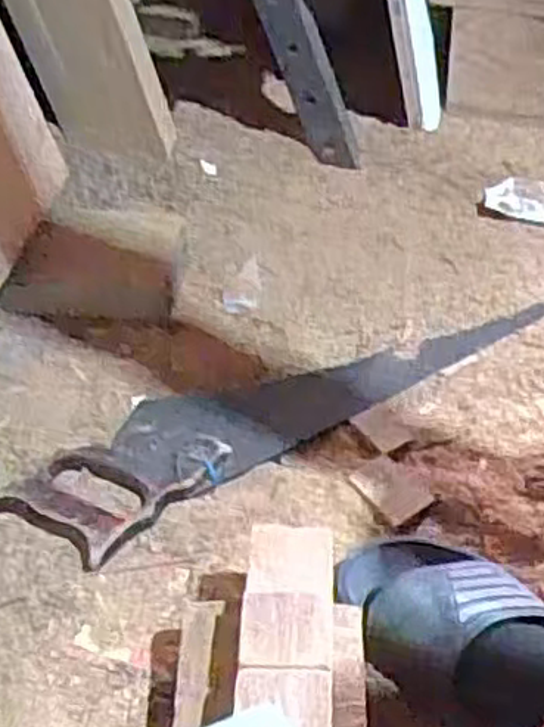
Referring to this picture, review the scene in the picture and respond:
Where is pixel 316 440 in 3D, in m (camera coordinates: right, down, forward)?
(0.036, 0.062, 0.783)

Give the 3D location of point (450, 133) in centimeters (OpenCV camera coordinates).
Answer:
(19.5, -24.6, 109.3)

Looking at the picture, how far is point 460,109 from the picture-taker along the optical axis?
1148 mm

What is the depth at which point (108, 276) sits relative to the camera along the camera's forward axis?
868 mm

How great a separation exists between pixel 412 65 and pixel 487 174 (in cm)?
15.7

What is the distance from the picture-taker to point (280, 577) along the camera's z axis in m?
0.570

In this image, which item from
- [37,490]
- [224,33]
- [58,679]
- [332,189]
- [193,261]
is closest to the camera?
[58,679]

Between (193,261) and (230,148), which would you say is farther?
(230,148)

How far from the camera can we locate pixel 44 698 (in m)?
0.626

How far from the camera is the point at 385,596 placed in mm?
601

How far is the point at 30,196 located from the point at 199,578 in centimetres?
36.2

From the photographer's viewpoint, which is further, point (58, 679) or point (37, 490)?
point (37, 490)

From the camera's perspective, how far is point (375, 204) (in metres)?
1.009

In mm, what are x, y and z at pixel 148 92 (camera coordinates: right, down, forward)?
(-124, -272, 1053)

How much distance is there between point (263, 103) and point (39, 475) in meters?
0.640

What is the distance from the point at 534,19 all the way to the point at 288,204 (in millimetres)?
335

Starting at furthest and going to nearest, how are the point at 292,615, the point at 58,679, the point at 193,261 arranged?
1. the point at 193,261
2. the point at 58,679
3. the point at 292,615

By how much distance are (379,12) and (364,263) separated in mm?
282

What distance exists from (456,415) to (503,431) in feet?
0.135

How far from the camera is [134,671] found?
24.89 inches

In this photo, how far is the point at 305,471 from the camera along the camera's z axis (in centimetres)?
75.8

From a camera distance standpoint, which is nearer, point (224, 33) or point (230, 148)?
point (230, 148)

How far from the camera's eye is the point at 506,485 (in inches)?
29.17
